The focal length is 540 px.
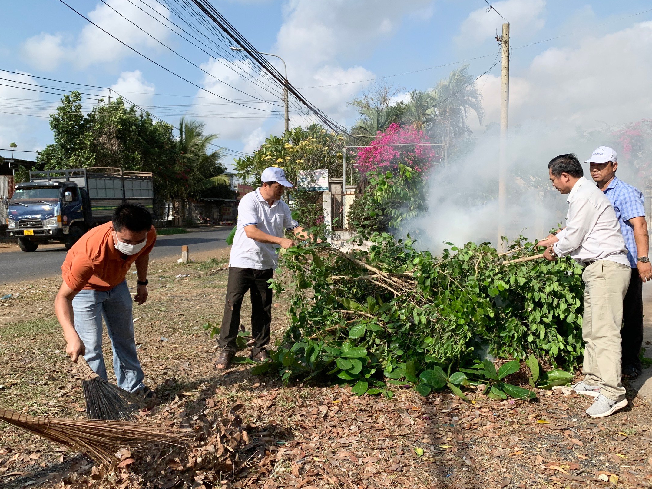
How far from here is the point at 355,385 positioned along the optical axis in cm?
422

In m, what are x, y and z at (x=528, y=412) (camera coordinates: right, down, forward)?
(1.42, 1.18, 3.80)

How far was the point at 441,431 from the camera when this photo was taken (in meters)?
3.57

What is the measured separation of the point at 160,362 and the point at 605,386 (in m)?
3.83

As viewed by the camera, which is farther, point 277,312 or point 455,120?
point 455,120

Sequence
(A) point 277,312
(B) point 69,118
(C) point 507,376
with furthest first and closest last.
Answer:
1. (B) point 69,118
2. (A) point 277,312
3. (C) point 507,376

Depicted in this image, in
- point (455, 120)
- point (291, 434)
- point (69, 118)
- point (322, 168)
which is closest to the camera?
point (291, 434)

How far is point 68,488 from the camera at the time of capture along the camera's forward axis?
280 centimetres

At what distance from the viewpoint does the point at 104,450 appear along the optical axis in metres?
2.91

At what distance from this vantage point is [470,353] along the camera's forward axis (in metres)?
4.42

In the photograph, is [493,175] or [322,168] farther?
[322,168]

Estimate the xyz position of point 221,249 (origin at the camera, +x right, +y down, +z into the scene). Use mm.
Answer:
(-3433, 171, 17939)

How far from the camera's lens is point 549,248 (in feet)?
13.9

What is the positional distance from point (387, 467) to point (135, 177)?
21.4 meters

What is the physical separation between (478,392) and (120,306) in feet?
9.06

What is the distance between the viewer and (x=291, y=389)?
4379mm

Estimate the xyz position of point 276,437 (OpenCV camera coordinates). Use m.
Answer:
(-0.32, 1.24, 3.53)

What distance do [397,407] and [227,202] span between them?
44503 millimetres

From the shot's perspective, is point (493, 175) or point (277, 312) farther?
point (493, 175)

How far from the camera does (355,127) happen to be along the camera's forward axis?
31.6 meters

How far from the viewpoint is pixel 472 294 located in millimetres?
4251

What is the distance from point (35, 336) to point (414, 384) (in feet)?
14.5

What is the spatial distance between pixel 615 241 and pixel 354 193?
10.8 m
